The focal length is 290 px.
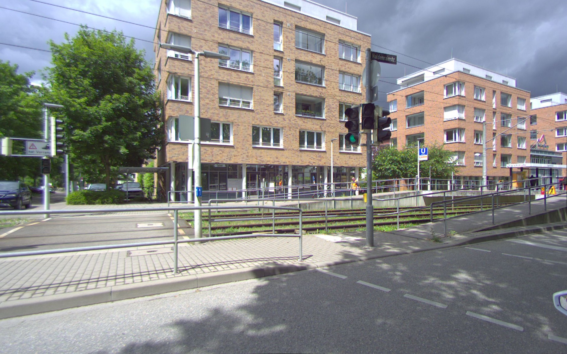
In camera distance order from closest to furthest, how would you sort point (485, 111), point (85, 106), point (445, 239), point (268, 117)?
point (445, 239) < point (85, 106) < point (268, 117) < point (485, 111)

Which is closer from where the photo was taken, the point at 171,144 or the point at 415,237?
the point at 415,237

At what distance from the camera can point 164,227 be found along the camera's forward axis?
27.7 feet

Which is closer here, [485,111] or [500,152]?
[485,111]

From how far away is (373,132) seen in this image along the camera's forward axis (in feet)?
20.4

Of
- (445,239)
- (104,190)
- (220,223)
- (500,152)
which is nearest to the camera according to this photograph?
(445,239)

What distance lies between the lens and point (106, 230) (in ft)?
25.9

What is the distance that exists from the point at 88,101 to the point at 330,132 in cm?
1816

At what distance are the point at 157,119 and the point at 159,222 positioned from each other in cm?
1600

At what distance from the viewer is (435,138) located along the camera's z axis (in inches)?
1491

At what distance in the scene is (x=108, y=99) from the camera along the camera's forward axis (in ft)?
60.8

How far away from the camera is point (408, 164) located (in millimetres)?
29437

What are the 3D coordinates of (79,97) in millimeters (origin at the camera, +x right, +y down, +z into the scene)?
(-11515, -4411, 16251)

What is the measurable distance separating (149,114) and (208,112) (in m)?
5.54

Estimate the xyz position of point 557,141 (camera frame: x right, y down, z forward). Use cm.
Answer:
(4955, -665, 5292)

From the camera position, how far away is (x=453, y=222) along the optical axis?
905cm

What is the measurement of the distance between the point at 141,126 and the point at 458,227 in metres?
19.8

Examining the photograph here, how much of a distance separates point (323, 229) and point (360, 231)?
101cm

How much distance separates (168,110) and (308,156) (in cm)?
1149

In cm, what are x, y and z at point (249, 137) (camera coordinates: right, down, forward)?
(-275, -309, 2227)

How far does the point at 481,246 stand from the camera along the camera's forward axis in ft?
22.0

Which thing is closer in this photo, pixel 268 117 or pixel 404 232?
pixel 404 232

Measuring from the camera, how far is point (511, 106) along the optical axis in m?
42.2
